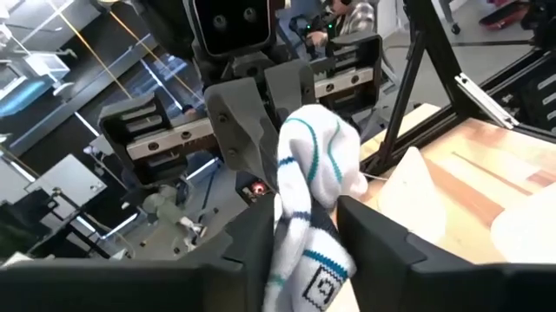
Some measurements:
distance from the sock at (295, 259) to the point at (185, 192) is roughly 345.1 cm
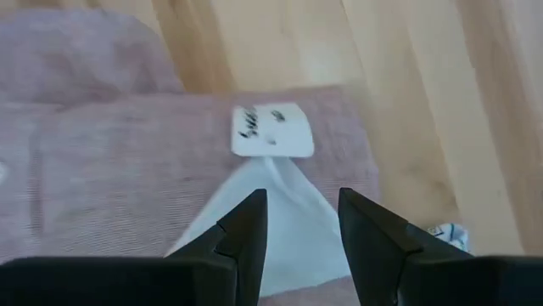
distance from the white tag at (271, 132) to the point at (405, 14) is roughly 16.0 cm
